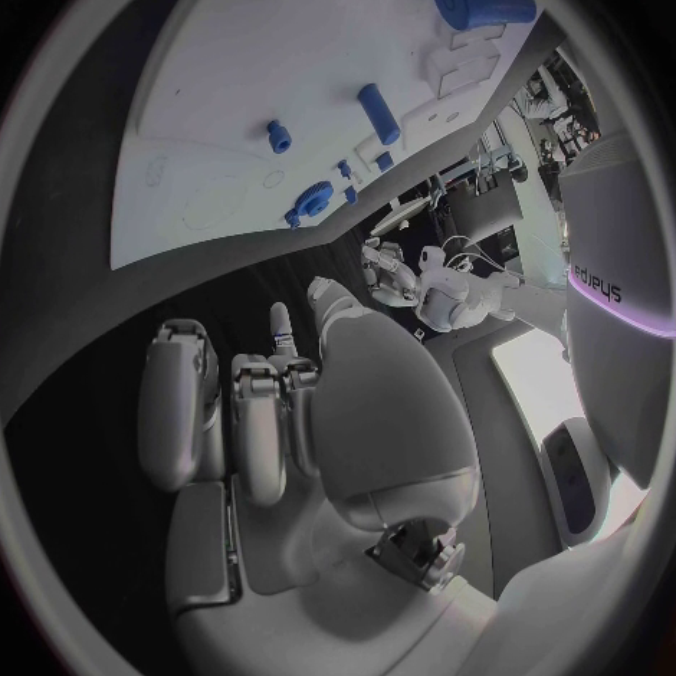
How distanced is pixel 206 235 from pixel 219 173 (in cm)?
7.7

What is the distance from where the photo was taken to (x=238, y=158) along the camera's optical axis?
4.27 inches

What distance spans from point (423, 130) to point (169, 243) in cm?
33.0

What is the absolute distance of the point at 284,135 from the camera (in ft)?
0.288

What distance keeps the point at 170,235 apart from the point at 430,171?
681 millimetres

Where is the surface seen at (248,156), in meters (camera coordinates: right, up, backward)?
(-0.068, 0.112, -0.113)

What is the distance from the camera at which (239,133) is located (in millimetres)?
78

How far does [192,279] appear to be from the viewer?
0.235 meters

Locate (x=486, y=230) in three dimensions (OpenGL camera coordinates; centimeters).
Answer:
(115.9, 65.7, -115.9)

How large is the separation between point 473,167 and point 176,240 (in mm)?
1659

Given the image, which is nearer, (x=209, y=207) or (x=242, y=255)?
(x=209, y=207)

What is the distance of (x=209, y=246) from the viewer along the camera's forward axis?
0.202 meters

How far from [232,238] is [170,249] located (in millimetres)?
93

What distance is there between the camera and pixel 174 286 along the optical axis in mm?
208

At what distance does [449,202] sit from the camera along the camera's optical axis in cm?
138.2

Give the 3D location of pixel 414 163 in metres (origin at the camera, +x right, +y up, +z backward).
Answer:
(0.182, 0.324, -0.361)

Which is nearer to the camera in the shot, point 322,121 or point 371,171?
point 322,121

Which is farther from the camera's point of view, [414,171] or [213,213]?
[414,171]

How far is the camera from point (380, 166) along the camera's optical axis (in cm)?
23.7

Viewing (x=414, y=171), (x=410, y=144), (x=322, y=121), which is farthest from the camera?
(x=414, y=171)

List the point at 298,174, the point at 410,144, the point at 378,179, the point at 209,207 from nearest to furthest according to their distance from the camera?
the point at 209,207 → the point at 298,174 → the point at 410,144 → the point at 378,179

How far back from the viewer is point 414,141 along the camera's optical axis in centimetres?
22.8

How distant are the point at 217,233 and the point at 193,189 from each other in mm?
83
